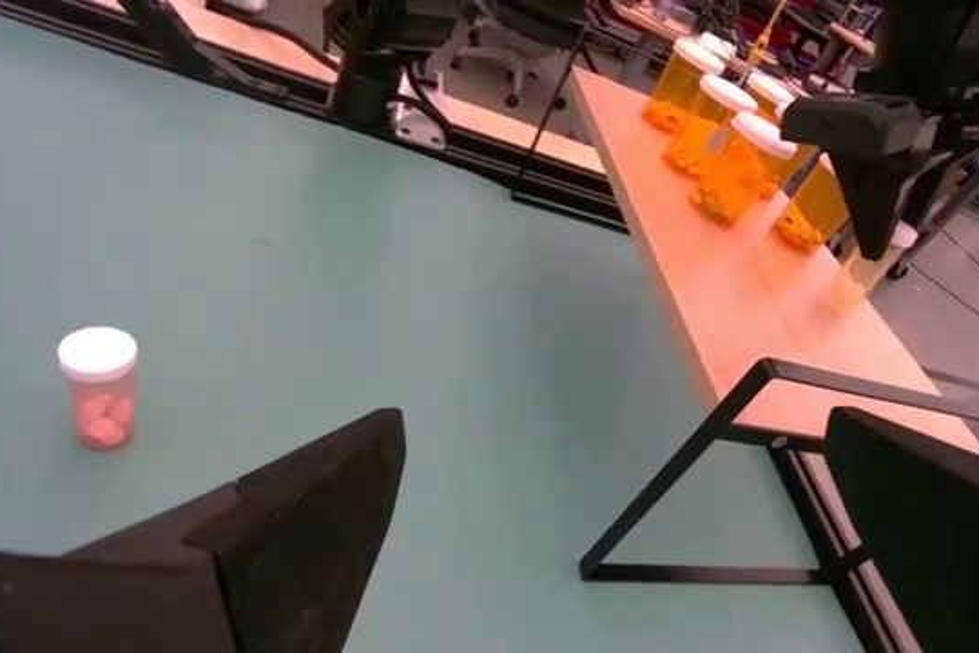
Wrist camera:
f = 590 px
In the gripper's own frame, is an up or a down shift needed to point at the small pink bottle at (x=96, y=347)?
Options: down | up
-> down
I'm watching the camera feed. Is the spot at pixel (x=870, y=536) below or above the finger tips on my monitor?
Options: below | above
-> below
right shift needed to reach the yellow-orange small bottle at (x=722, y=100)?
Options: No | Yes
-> Yes
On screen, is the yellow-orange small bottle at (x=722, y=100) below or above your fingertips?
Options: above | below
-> above
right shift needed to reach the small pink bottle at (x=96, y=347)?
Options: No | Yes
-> No
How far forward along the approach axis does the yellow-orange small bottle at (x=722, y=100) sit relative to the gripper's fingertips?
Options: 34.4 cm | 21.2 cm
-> 34.4 cm
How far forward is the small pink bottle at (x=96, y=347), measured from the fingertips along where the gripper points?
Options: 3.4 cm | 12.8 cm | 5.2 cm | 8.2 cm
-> 12.8 cm
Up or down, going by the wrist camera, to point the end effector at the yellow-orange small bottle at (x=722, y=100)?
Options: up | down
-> up
